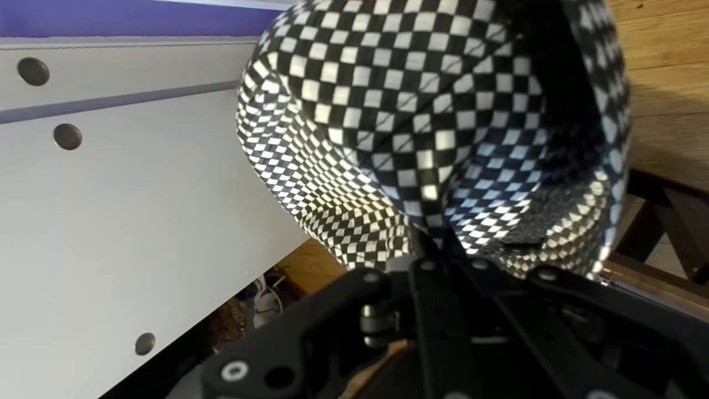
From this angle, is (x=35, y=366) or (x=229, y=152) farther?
(x=229, y=152)

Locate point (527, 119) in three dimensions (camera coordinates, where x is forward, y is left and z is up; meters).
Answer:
(0.132, -0.055, 0.027)

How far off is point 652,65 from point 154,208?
1544mm

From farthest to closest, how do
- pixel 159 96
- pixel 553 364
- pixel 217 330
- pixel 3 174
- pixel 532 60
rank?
1. pixel 217 330
2. pixel 159 96
3. pixel 3 174
4. pixel 532 60
5. pixel 553 364

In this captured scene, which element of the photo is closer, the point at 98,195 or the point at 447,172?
the point at 447,172

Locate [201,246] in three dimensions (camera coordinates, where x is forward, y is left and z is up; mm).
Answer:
(1325, 508, -144)

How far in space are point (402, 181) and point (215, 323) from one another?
202.3 cm

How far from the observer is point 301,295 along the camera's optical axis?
222.0cm

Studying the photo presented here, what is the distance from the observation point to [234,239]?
1.46 metres

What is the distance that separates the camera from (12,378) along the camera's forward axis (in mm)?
899

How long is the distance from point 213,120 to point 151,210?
0.35 m

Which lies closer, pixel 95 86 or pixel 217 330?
pixel 95 86

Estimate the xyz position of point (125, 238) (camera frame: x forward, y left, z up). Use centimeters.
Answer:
(109.1, 62.3, -9.6)

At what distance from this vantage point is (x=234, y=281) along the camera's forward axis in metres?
1.48

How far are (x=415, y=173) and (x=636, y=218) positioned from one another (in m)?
1.33

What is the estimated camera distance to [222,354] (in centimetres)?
9.0

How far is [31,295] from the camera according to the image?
2.998 feet

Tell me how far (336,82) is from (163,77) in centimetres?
119.1

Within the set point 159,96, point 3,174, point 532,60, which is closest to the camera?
point 532,60

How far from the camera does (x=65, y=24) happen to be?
0.85m

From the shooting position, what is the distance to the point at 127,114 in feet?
3.48

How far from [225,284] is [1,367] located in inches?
25.12

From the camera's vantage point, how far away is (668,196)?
1077 millimetres
